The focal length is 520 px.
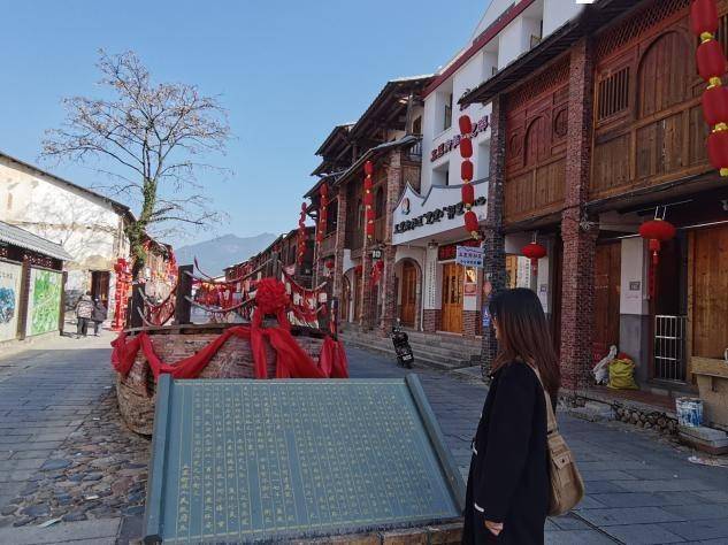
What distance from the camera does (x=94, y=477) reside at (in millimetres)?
4590

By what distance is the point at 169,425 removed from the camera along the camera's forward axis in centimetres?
290

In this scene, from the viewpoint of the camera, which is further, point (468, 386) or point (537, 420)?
point (468, 386)

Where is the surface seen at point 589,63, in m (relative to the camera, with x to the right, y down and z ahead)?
(3.84, -3.55, 8.83)

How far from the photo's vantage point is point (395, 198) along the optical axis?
18.6 metres

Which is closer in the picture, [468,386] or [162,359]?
[162,359]

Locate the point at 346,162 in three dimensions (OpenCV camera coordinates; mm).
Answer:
(-912, -5809, 27422)

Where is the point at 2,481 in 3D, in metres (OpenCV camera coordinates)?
(-3.07, 1.78, 4.41)

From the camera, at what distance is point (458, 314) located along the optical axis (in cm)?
1686

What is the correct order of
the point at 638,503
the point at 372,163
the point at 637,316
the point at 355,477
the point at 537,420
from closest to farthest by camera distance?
the point at 537,420, the point at 355,477, the point at 638,503, the point at 637,316, the point at 372,163

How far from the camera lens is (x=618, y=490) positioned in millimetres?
4770

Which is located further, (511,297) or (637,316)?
(637,316)

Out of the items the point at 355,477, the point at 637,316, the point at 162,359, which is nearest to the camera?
the point at 355,477

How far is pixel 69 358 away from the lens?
12.8 m

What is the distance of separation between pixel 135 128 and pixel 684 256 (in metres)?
19.3

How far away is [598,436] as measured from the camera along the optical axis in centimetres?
697

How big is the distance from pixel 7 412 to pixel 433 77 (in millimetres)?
16533

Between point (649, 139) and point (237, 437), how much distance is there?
734cm

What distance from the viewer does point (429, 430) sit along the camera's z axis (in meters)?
3.34

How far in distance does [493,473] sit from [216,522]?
137cm

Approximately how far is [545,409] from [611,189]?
7.11 metres

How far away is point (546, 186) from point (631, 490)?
6271 millimetres

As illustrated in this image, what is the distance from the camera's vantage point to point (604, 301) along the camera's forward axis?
1054 centimetres
